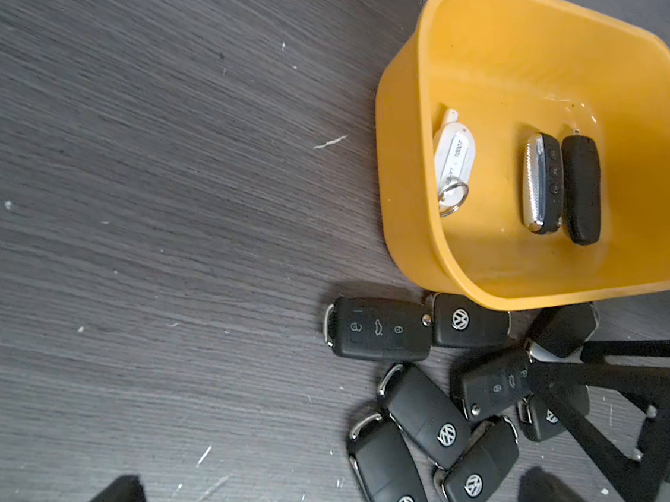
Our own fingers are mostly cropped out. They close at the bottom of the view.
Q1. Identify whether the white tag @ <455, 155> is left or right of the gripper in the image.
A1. Right

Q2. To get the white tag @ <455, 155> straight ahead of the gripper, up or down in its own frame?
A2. Up

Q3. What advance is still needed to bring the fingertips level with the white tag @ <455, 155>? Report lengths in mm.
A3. 191 mm

